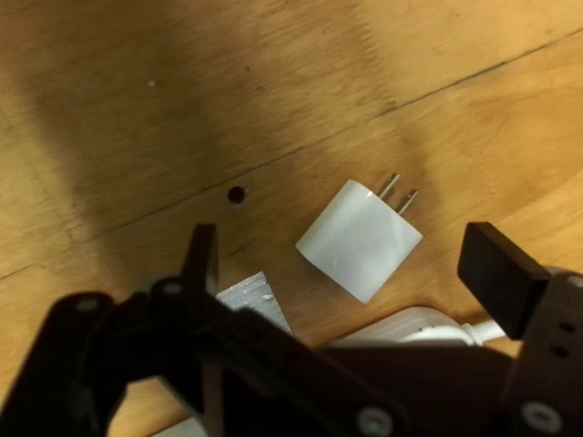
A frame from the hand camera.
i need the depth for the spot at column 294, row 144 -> roughly 22.2 cm
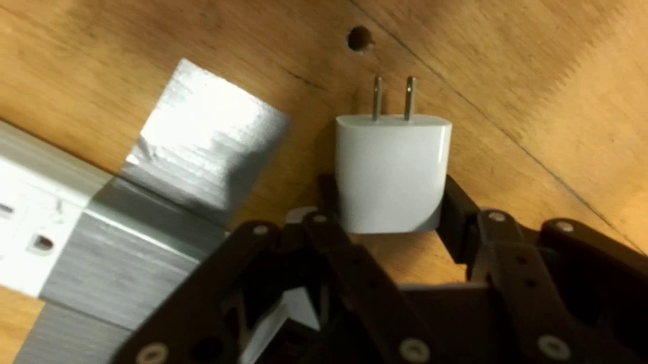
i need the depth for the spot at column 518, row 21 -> roughly 15.8 cm
